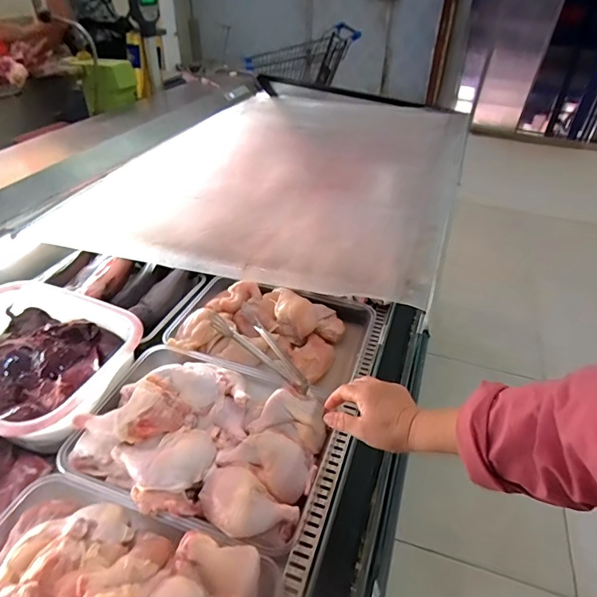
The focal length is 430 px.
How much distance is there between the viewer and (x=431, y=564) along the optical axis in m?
1.240

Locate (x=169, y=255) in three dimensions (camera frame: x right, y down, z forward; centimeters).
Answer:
(-25.5, -8.6, 86.0)

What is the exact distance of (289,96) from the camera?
6.102ft

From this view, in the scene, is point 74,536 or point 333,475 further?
point 333,475

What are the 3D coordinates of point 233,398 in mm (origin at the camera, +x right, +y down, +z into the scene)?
(-119, 182, 797)

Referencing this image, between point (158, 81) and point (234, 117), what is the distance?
0.302m

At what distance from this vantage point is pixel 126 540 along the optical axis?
62.8 centimetres

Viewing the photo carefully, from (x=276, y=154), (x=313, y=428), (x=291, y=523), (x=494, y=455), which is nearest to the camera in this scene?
(x=494, y=455)

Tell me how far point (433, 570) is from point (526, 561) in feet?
0.898

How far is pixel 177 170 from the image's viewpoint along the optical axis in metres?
1.554

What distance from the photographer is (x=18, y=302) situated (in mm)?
969

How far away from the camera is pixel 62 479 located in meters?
0.689

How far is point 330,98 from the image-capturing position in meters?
1.751

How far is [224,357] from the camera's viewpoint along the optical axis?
3.073 feet

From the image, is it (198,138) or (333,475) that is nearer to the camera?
(333,475)

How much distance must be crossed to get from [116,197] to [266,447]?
81.0 cm

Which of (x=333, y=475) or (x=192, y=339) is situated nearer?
(x=333, y=475)

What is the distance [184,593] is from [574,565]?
120.1cm

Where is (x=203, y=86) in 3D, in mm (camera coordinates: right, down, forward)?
(-384, -859, 1753)

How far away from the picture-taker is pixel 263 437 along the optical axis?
28.55 inches

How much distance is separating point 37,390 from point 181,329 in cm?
28.9

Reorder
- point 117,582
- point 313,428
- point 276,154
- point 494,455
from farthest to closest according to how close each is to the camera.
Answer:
point 276,154, point 313,428, point 117,582, point 494,455

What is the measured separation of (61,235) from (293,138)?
2.971 ft
